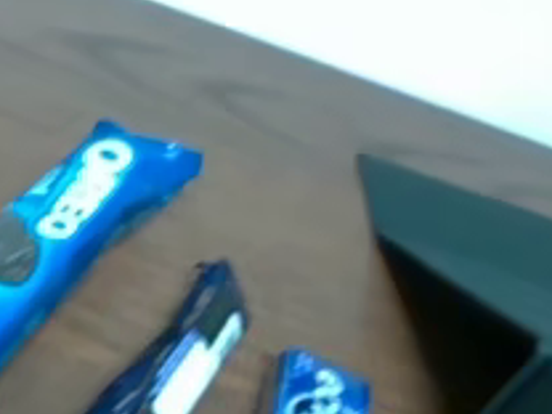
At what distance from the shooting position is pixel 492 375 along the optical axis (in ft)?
1.43

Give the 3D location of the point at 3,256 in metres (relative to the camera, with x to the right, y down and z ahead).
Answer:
(-0.096, 0.017, 0.293)

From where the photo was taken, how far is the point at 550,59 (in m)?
0.69

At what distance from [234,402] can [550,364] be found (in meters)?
0.12

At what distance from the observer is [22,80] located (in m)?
0.46

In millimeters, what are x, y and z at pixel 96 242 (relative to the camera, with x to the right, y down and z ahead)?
(-71, 14, 335)

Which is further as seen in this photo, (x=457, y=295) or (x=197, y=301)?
(x=457, y=295)

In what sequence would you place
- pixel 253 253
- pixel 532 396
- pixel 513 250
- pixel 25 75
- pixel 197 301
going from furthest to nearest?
pixel 513 250, pixel 25 75, pixel 253 253, pixel 197 301, pixel 532 396

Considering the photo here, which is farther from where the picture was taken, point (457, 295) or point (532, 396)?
point (457, 295)

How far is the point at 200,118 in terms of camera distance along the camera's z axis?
51.2 centimetres

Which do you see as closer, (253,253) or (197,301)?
(197,301)

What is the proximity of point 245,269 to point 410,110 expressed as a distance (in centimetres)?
27.1

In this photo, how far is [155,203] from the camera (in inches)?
15.15

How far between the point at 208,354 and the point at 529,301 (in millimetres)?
167

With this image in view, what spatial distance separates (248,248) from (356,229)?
81 mm

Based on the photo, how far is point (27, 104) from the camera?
44.9cm

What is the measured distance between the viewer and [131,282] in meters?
0.38

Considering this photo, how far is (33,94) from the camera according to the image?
0.46 metres

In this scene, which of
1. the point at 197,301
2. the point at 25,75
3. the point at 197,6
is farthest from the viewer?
the point at 197,6

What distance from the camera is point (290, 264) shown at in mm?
437

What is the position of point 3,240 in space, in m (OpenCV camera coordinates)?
(-0.099, 0.012, 0.302)

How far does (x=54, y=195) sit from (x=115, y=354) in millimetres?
68

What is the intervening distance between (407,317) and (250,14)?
11.63 inches
